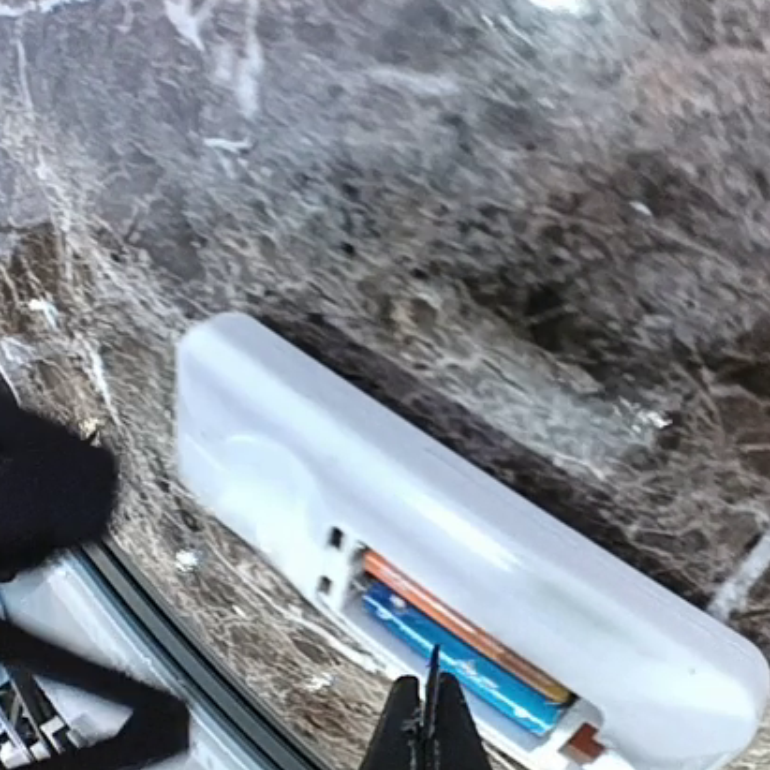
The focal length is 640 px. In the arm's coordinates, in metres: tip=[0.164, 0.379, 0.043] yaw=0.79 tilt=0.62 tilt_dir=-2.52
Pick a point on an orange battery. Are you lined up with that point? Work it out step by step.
Orange battery: at (375, 564)
Where the gripper would land if lowered vertically: (466, 656)
Gap right in the picture ≈ -0.019 m
Gap up in the picture ≈ 0.012 m
Picture right, in the arm's axes = (cos(yaw), sin(yaw)) = (cos(0.79), sin(0.79)) = (0.704, 0.710)
Picture up, in the arm's axes = (-sin(yaw), cos(yaw)) = (-0.710, 0.704)
Move = gap right × picture right + gap up × picture up = -0.019 × (0.704, 0.710) + 0.012 × (-0.710, 0.704) = (-0.022, -0.005) m
Goal = tip + move = (0.164, 0.379) + (-0.022, -0.005) = (0.142, 0.374) m
Length of the move = √((-0.022)² + (-0.005)²) = 0.023 m
Lined up (within 0.02 m)? 0.023 ≥ 0.02, so no
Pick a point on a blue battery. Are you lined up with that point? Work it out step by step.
Blue battery: at (480, 673)
Where the gripper would land if lowered vertically: (466, 656)
Gap right in the picture ≈ 0.004 m
Gap up in the picture ≈ -0.002 m
Picture right, in the arm's axes = (cos(yaw), sin(yaw)) = (cos(0.79), sin(0.79)) = (0.704, 0.710)
Picture up, in the arm's axes = (-sin(yaw), cos(yaw)) = (-0.710, 0.704)
Move = gap right × picture right + gap up × picture up = 0.004 × (0.704, 0.710) + (-0.002) × (-0.710, 0.704) = (0.004, 0.001) m
Goal = tip + move = (0.164, 0.379) + (0.004, 0.001) = (0.168, 0.380) m
Length of the move = √(0.004² + 0.001²) = 0.004 m
Lined up (within 0.02 m)? 0.004 < 0.02, so yes
